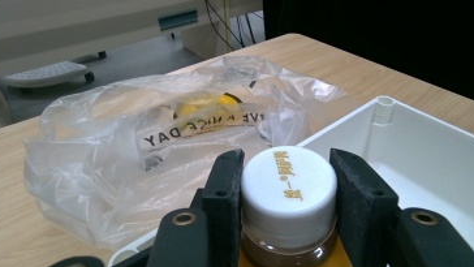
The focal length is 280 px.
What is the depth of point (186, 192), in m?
0.20
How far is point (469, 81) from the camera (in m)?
1.03
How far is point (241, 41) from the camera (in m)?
1.80
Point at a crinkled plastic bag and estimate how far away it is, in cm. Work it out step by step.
Location: (136, 134)
Edges: (39, 203), (273, 64)
Size in the image = √((273 − 39)² + (203 − 64)²) = 272 px
Actual size ≈ 27.7 cm
Depth = focal length × actual size ÷ size in the image = 280 × 27.7 ÷ 272 = 28.5 cm
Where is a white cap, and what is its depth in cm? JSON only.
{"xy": [293, 227], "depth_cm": 7.7}
